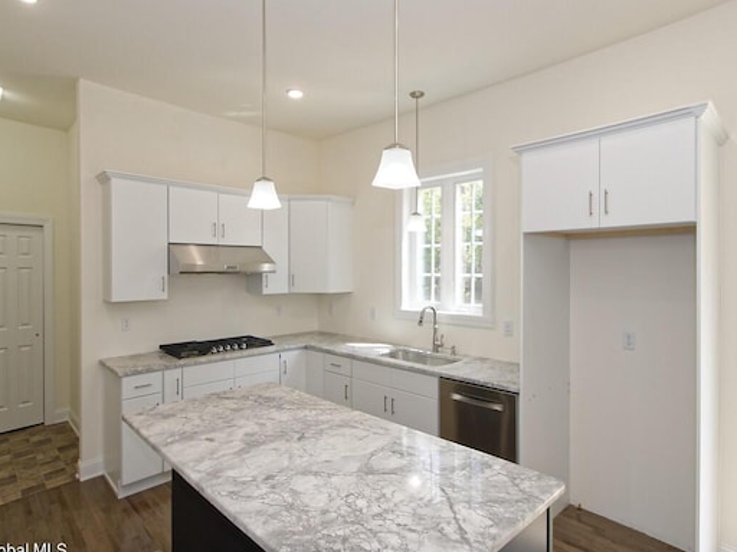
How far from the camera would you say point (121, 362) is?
3541 millimetres

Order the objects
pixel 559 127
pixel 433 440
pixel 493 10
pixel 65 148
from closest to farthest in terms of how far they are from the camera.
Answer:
pixel 433 440
pixel 493 10
pixel 559 127
pixel 65 148

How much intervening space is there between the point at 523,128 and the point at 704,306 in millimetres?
1789

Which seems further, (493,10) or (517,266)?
(517,266)

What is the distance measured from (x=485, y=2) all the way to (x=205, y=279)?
3274 mm

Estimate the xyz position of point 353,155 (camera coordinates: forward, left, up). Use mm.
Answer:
(4759, 156, 1288)

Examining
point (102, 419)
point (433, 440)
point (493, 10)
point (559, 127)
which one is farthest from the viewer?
point (102, 419)

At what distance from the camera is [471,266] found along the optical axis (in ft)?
12.3

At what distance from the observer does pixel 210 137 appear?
4366 mm

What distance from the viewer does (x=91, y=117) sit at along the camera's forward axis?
3.62m

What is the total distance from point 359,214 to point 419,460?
3318 millimetres

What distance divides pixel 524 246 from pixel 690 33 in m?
1.54

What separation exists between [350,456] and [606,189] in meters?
1.87

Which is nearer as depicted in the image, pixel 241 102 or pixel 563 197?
pixel 563 197

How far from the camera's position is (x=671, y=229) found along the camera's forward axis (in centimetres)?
250

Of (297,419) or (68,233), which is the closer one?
(297,419)

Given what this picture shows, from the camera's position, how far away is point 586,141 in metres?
2.41

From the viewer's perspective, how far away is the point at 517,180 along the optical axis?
3.29 m

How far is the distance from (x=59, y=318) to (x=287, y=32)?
4058 mm

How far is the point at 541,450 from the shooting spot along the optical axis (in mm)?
2806

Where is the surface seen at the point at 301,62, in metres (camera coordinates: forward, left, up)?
(3.20, 0.48, 1.54)

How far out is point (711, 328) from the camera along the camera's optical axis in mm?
2246

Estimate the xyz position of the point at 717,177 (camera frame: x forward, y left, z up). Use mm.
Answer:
(2363, -1908, 539)
